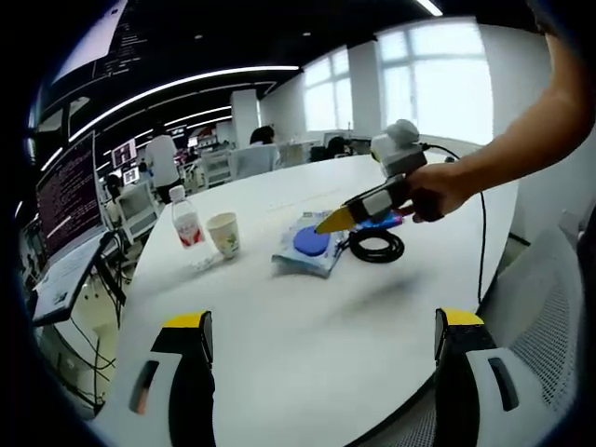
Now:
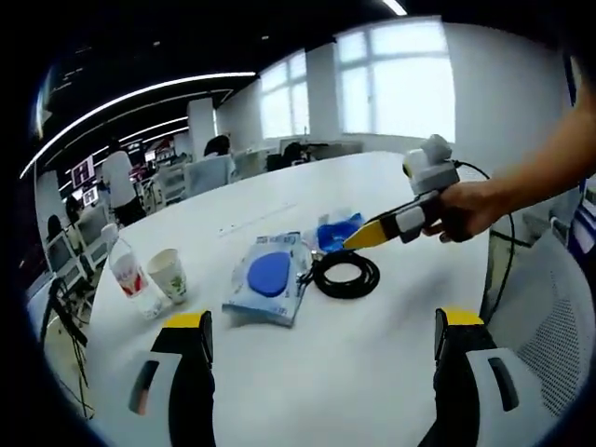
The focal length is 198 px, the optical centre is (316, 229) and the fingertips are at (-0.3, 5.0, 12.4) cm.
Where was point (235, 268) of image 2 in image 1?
[283, 234]
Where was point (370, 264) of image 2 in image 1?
[397, 239]
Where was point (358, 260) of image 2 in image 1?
[387, 235]
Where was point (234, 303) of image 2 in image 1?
[282, 256]
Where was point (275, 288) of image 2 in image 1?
[316, 250]
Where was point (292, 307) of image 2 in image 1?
[329, 264]
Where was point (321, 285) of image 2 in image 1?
[355, 251]
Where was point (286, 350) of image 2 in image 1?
[321, 298]
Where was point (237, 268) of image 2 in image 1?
[285, 234]
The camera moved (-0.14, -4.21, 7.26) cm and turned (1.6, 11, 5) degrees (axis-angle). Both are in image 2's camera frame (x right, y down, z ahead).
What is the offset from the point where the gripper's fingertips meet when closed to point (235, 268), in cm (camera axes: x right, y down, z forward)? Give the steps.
In image 1: (283, 234)
Lens distortion: too large to triangulate
Depth: about 34.0 cm
Right of the camera: about -15.2 cm
Down from the camera: about 7.2 cm
From the fingertips = (right, down, depth) - fingertips = (-15.2, 7.2, 34.0) - (-0.3, 5.0, 12.4) = (-14.9, 2.2, 21.6) cm
Is that point where the fingertips would close? no
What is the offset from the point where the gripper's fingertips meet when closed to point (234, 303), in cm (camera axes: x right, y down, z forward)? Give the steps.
In image 1: (282, 256)
Lens distortion: too large to triangulate
Depth: about 24.9 cm
Right of the camera: about -11.7 cm
Down from the camera: about 10.4 cm
From the fingertips = (right, down, depth) - fingertips = (-11.7, 10.4, 24.9) - (-0.3, 5.0, 12.4) = (-11.4, 5.4, 12.5) cm
Is that point where the fingertips would close? no
